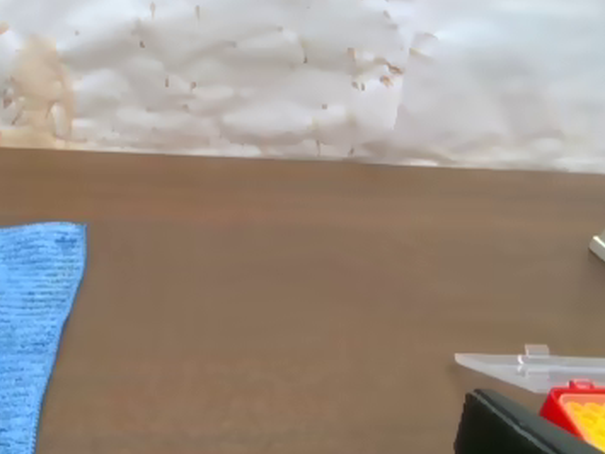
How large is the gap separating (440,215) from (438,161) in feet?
0.444

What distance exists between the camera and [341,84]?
2.011ft

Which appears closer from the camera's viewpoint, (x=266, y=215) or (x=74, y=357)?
(x=74, y=357)

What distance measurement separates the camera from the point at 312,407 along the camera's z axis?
0.326 meters

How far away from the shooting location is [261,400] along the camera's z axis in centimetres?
32.3

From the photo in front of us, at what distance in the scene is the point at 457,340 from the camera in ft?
1.326

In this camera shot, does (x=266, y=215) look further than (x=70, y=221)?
Yes

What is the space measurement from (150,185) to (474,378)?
0.329 metres

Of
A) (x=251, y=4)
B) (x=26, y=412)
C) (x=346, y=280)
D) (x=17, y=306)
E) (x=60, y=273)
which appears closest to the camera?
(x=26, y=412)

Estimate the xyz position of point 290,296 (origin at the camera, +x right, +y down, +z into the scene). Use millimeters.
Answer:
(-10, 51, 415)

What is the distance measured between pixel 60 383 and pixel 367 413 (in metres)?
0.178

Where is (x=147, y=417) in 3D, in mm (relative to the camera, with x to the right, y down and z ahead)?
(-85, 105, 295)

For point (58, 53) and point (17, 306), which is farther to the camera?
point (58, 53)

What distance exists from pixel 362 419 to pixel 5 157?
0.437 meters

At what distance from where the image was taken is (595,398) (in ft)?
0.939

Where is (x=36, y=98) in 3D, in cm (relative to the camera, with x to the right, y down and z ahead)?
(-27.9, -13.6, 54.3)

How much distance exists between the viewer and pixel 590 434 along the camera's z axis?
269 millimetres

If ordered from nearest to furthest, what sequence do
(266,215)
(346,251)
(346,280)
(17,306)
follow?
(17,306)
(346,280)
(346,251)
(266,215)

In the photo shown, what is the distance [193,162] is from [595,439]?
0.434m

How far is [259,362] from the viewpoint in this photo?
35.0 centimetres

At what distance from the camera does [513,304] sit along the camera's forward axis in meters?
0.455

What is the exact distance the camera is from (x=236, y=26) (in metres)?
0.559

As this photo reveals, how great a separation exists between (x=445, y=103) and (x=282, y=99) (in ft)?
0.610
